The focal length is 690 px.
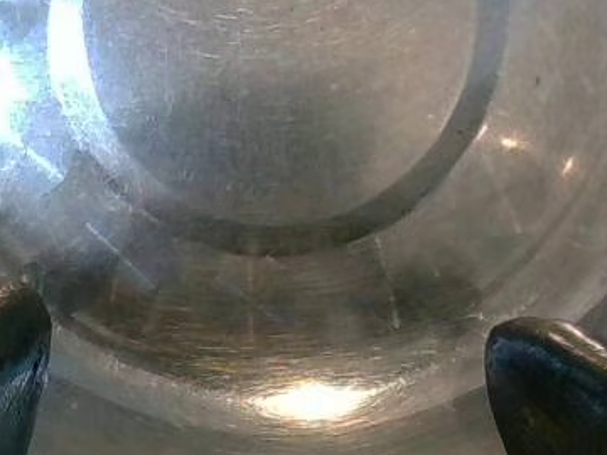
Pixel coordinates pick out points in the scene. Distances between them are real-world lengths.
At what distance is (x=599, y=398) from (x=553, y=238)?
0.176 ft

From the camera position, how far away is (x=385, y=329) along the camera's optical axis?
0.412 ft

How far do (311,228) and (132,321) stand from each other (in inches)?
1.45

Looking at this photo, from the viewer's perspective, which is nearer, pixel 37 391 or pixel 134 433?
pixel 37 391

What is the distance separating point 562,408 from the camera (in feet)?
0.276

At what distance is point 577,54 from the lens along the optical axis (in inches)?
4.95

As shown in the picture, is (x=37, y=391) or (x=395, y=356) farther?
(x=395, y=356)

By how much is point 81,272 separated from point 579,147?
0.090m

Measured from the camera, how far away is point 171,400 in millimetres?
120

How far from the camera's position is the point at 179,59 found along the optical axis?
121 mm

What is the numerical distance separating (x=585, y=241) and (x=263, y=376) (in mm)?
61

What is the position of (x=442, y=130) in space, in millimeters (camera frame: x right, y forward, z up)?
(24, 127, 17)

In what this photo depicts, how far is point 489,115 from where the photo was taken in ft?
0.417

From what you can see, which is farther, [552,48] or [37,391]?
[552,48]

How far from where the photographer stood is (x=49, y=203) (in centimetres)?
12.1

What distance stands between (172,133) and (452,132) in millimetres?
49

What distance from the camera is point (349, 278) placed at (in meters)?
0.127

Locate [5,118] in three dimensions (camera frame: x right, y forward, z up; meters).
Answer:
(-0.053, 0.119, 0.020)

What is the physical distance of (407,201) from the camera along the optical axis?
0.420ft

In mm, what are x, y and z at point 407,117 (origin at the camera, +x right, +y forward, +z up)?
(18, 125, 19)

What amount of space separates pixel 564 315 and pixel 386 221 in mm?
35
